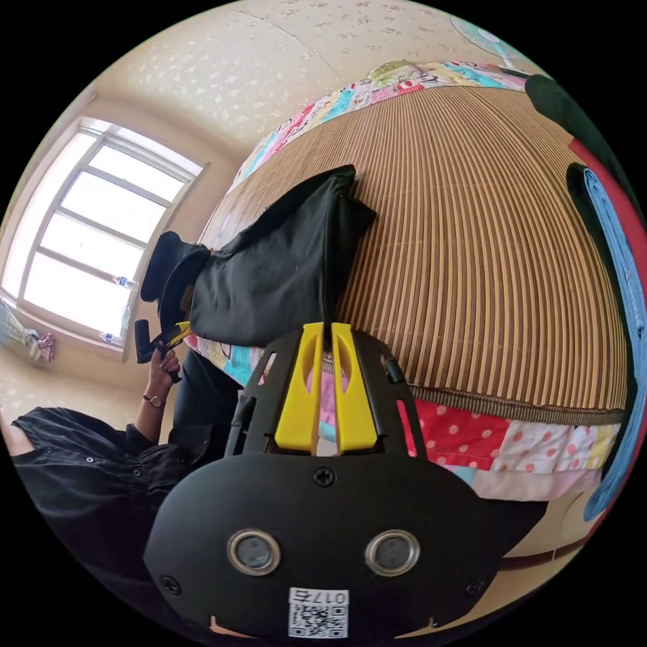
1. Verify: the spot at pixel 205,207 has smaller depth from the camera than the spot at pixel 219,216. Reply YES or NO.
NO.
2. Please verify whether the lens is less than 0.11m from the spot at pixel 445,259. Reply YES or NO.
NO.
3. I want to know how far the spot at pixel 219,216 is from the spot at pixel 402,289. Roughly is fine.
Approximately 1.22m.
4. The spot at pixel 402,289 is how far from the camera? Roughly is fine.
Approximately 0.19m.
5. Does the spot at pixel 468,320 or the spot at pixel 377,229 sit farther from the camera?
The spot at pixel 377,229.
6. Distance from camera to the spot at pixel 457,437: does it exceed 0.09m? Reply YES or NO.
YES.
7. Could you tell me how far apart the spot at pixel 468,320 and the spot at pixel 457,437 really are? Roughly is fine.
Approximately 0.11m.
